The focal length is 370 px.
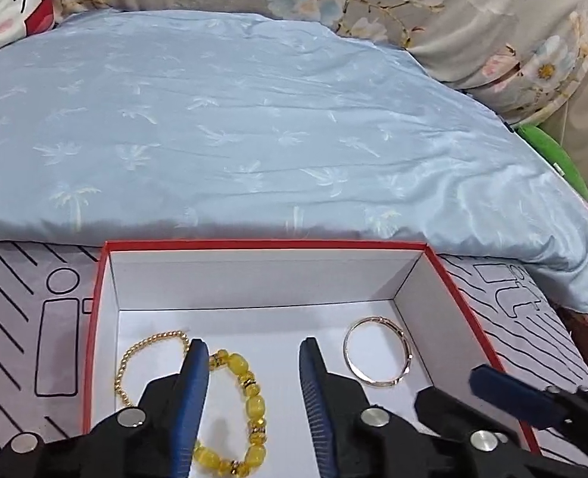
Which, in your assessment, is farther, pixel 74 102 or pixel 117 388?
pixel 74 102

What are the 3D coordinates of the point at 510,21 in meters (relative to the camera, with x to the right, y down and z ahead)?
(0.682, -0.658, 0.829)

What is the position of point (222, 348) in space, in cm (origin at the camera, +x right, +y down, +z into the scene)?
(-4.5, 7.0, 22.2)

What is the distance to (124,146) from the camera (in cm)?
31.0

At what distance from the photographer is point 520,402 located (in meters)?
0.145

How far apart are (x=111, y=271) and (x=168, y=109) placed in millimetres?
256

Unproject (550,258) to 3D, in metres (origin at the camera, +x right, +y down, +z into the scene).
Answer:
(0.370, 0.024, 0.430)

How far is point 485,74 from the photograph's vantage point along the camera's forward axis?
974 millimetres

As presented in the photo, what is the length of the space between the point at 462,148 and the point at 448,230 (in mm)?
302

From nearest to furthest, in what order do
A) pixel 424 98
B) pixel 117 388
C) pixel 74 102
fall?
pixel 117 388 → pixel 74 102 → pixel 424 98

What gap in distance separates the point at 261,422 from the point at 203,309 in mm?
90

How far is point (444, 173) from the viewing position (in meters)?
0.460

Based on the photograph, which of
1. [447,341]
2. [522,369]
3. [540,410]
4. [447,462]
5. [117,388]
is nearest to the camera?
[447,462]

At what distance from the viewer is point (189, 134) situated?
0.356 meters

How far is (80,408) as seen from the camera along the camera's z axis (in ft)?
0.556

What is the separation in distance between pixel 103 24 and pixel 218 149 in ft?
1.946

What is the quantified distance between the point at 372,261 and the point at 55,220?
23.6cm

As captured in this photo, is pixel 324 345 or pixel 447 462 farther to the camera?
pixel 324 345

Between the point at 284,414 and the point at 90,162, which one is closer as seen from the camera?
the point at 284,414

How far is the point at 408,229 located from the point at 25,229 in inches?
12.91

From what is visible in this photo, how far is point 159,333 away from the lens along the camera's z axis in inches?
8.77

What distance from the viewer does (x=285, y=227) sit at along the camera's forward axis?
28.8 cm

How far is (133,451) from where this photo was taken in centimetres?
6.4
